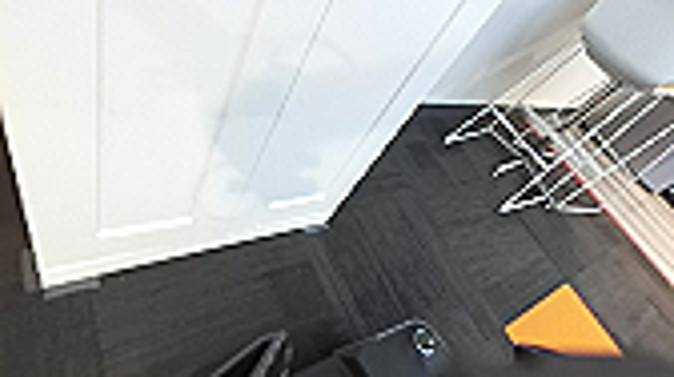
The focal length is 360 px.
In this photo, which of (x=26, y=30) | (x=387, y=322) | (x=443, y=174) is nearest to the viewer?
(x=26, y=30)

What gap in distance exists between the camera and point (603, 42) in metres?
1.489

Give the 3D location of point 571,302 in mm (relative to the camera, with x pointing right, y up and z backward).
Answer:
(1064, -464, -1590)

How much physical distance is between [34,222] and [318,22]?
596 millimetres

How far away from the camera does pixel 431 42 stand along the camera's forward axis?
723 mm

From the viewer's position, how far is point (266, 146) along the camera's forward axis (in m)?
0.759

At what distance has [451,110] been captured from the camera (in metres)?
2.256

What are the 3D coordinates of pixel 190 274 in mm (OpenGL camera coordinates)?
(-374, -201, -949)

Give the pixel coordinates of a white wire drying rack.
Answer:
(567, 150)

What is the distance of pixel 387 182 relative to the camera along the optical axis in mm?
1544

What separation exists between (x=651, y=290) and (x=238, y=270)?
2.276 meters

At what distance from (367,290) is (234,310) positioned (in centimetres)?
43.1

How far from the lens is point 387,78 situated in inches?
29.69

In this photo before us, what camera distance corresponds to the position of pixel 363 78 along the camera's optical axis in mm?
719

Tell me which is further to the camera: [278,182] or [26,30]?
[278,182]

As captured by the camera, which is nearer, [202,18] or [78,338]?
[202,18]

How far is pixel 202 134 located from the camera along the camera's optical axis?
25.29 inches

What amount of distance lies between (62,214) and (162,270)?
1.067 feet
